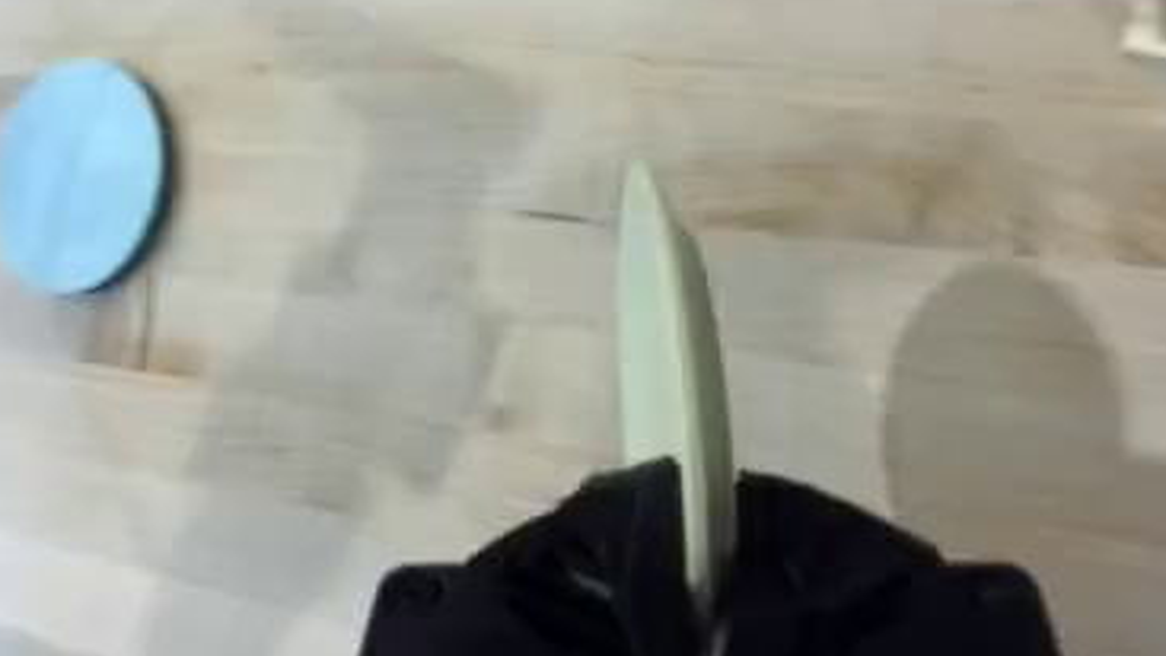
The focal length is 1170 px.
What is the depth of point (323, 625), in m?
0.50
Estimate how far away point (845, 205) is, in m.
0.42
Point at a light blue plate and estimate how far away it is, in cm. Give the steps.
Pixel: (84, 128)
Opposite edges: (79, 62), (79, 291)
Apparent size = 291 − 62 = 229 px
True size ≈ 11.4 cm
Distance from the camera = focal length × true size ÷ apparent size = 1170 × 11.4 ÷ 229 = 58.2 cm
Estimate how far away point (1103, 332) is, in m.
0.39
